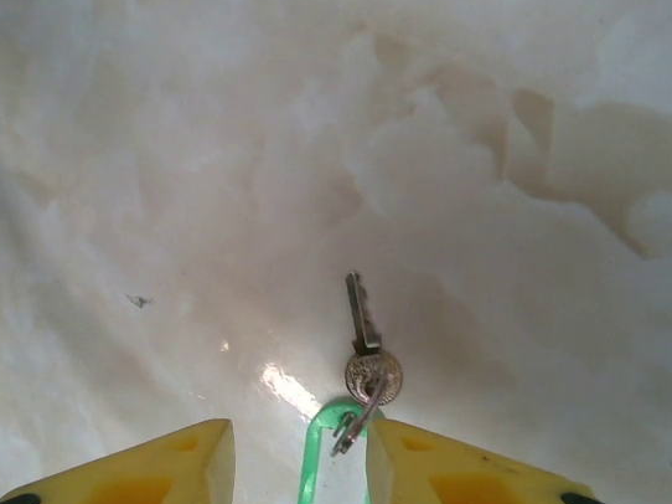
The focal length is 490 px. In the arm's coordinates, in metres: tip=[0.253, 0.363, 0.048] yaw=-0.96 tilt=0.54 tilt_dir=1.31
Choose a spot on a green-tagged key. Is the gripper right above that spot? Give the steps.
Green-tagged key: pixel (372, 374)
Where the gripper would land: (352, 386)
Offset right in the picture ≈ 0.005 m
Offset up in the picture ≈ 0.004 m
Picture right, in the arm's axes = (cos(yaw), sin(yaw)) = (cos(-0.96), sin(-0.96)) = (0.574, -0.819)
Picture up, in the arm's axes = (-sin(yaw), cos(yaw)) = (0.819, 0.574)
Move = offset right × picture right + offset up × picture up = 0.005 × (0.574, -0.819) + 0.004 × (0.819, 0.574) = (0.006, -0.002) m
Target = tip + move = (0.253, 0.363) + (0.006, -0.002) = (0.259, 0.361) m
Distance to move = √(0.006² + (-0.002)²) = 0.006 m
Lined up (within 0.02 m)? 0.006 < 0.02, so yes
